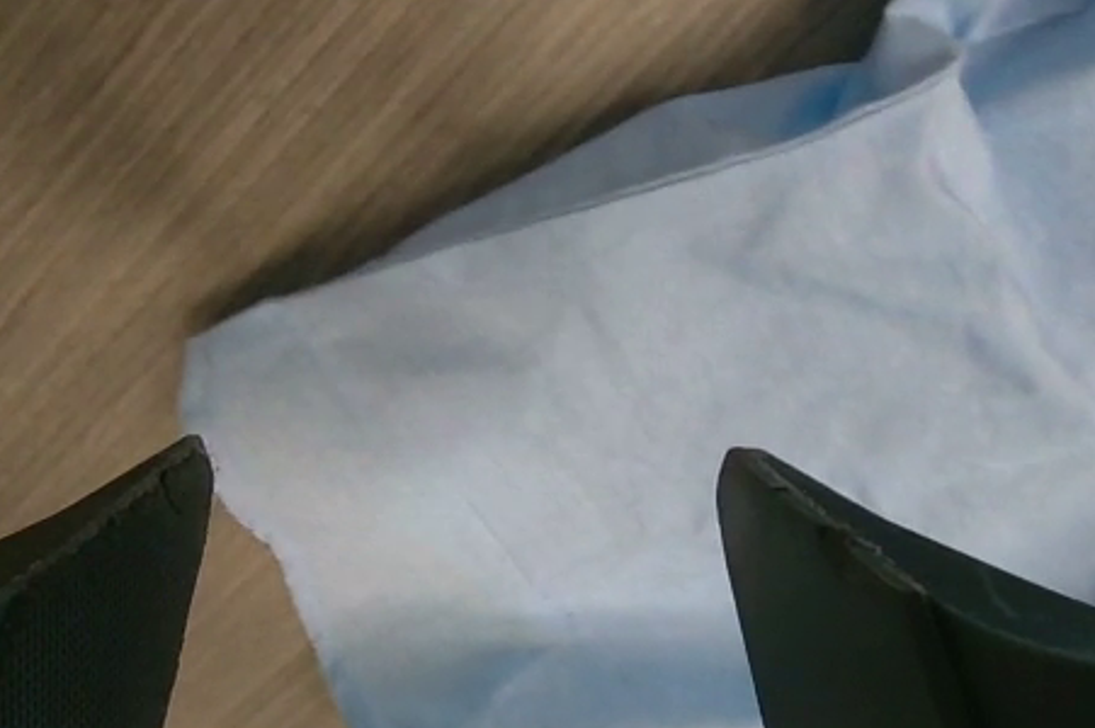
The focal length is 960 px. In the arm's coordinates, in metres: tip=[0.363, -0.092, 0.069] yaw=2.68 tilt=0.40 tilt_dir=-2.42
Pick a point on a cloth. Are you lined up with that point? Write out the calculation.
Cloth: pixel (462, 411)
Where the gripper would land: (433, 302)
Gap right in the picture ~ 0.006 m
Gap up in the picture ~ -0.028 m
Picture right, in the arm's axes = (cos(yaw), sin(yaw)) = (cos(2.68), sin(2.68)) = (-0.895, 0.445)
Picture up, in the arm's axes = (-sin(yaw), cos(yaw)) = (-0.445, -0.895)
Move = gap right * picture right + gap up * picture up = 0.006 * (-0.895, 0.445) + (-0.028) * (-0.445, -0.895) = (0.007, 0.028) m
New position = tip + move = (0.363, -0.092) + (0.007, 0.028) = (0.370, -0.064) m
Distance to move = sqrt(0.007**2 + 0.028**2) = 0.029 m
Lined up (within 0.02 m)? 0.029 >= 0.02, so no
